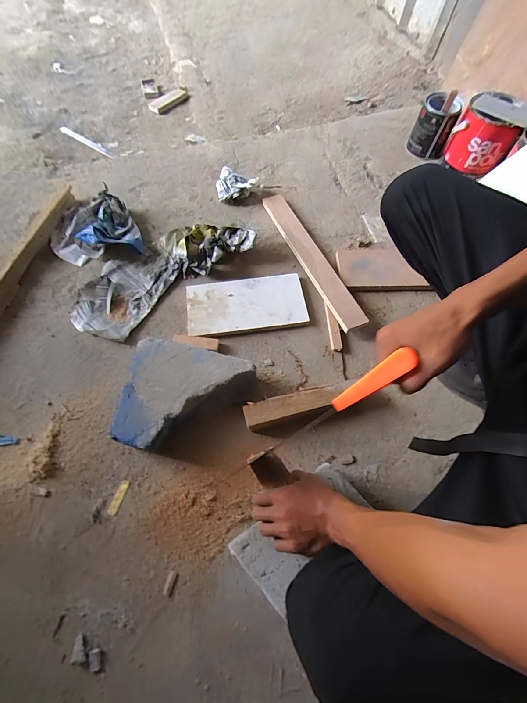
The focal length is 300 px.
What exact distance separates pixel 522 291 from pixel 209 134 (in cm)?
109.9

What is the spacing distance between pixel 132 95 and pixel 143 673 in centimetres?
158.6

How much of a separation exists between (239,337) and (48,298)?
46.5cm

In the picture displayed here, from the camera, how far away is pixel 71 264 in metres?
0.744

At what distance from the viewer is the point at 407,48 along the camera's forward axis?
1338mm

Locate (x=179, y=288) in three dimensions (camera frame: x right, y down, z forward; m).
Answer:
(-0.202, -0.151, 0.717)

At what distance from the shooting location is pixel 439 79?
1199 millimetres

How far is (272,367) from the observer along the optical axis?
0.642m

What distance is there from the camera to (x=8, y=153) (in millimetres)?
952

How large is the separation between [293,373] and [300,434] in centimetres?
12.8

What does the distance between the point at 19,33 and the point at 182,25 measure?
662 mm

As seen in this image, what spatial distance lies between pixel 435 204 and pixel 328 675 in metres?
0.578

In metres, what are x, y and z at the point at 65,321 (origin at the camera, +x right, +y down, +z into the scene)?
(-0.448, -0.069, 0.676)

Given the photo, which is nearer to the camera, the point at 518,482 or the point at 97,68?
the point at 518,482

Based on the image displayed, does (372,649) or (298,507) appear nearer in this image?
(372,649)

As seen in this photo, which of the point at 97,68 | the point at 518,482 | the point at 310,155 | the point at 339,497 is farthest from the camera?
the point at 97,68

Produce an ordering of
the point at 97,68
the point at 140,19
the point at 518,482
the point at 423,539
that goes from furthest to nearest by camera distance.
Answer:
the point at 140,19 → the point at 97,68 → the point at 518,482 → the point at 423,539

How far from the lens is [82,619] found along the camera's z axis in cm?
46.4

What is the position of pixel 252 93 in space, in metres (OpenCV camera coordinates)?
(-0.042, -0.998, 1.155)

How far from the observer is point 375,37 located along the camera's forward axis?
4.623ft

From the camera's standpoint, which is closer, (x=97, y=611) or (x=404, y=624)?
(x=404, y=624)

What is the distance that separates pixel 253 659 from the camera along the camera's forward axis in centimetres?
44.7

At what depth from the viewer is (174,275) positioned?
72.3cm
